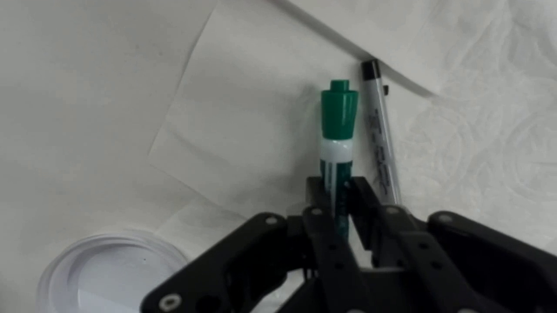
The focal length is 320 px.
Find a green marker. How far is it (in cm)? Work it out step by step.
Location: (339, 98)
Edges: (320, 157), (352, 159)
Span in pixels = √((352 − 320)² + (159 − 157)²) = 32 px
True span ≈ 1.6 cm
Distance = focal length × true span / span in pixels = 320 × 1.6 / 32 = 16.0 cm
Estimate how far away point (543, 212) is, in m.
0.19
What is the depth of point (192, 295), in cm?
8.4
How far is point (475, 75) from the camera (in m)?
0.17
